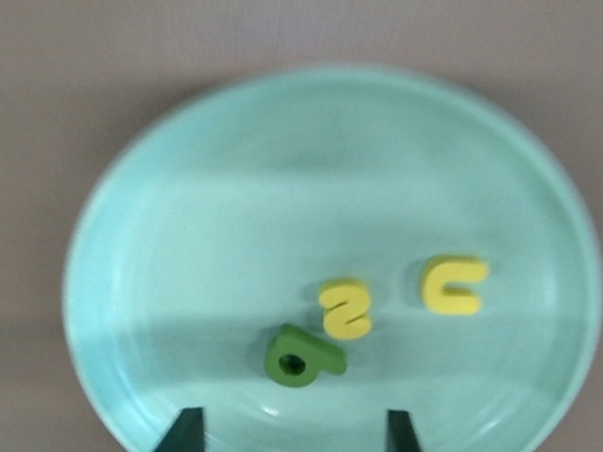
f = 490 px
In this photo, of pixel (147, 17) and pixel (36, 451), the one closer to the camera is pixel (147, 17).
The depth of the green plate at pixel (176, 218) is 19.2cm.
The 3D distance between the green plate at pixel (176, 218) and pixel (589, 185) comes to 16.1cm.
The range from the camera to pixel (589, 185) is 18.6cm.
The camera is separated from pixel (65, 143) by 19.0cm.
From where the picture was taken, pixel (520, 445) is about 19.9cm away.
